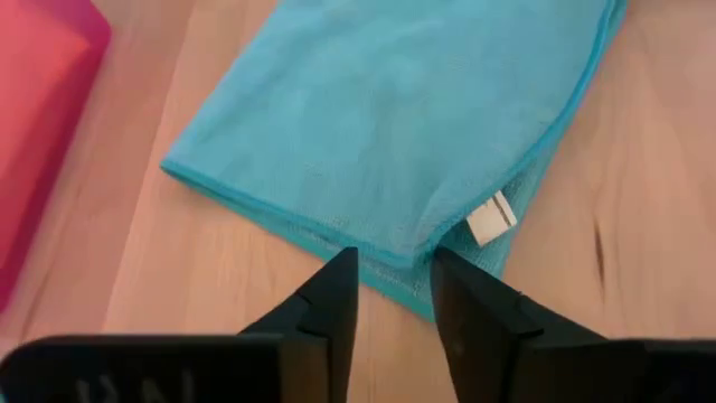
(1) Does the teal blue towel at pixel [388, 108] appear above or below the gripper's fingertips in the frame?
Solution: Above
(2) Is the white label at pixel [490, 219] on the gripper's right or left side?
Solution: right
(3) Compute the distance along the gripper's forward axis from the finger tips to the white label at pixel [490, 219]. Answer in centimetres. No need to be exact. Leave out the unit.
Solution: 4
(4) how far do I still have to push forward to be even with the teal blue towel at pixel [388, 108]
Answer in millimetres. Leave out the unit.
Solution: 104
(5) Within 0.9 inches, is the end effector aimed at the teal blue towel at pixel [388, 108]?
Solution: No
